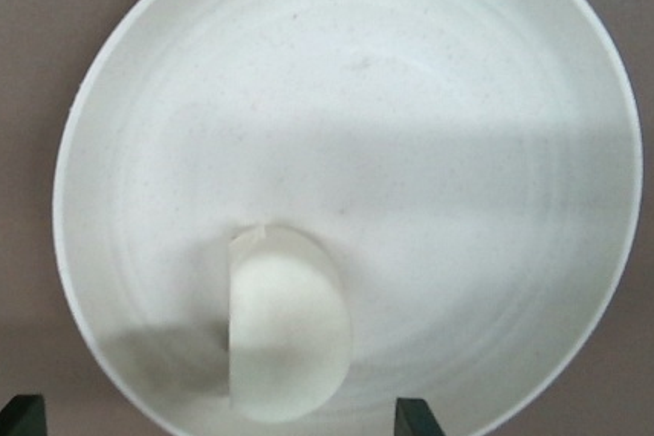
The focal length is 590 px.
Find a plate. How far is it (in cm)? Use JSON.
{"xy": [451, 109], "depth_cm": 20.8}
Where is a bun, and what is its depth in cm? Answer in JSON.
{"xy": [288, 340], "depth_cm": 19.2}
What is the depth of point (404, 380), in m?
0.234
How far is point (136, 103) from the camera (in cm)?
19.3
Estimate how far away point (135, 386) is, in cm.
20.5
